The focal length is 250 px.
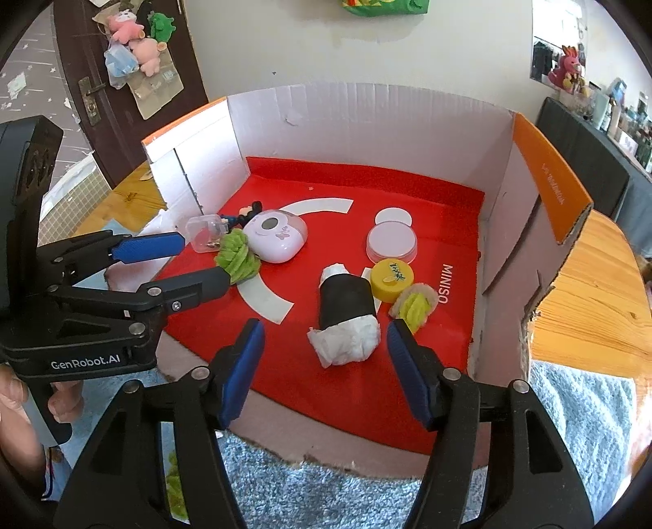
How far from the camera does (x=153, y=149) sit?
0.162 meters

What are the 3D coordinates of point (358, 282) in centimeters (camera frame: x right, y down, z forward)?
(2.1, 1.4, 15.5)

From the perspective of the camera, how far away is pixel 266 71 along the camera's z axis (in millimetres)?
1027

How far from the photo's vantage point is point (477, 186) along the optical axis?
0.596 ft

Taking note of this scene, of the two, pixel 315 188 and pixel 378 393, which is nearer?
pixel 378 393

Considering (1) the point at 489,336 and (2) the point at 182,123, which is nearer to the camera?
(1) the point at 489,336

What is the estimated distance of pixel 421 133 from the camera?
0.578ft

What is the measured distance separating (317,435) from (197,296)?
9.8 centimetres

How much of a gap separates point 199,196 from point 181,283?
152 millimetres

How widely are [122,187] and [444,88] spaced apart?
119.2 centimetres

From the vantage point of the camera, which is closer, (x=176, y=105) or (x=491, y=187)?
(x=491, y=187)

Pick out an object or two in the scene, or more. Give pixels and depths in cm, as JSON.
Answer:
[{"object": "red liner", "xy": [367, 183], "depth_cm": 23.4}]

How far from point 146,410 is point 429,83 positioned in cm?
122.6

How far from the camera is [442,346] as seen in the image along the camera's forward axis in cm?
13.4

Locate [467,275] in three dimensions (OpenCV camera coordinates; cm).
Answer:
(10.5, 1.2, 16.4)

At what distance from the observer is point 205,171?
0.227 metres

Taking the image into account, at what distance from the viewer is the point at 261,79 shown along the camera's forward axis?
1.073 meters

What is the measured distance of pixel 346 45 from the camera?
81.1cm
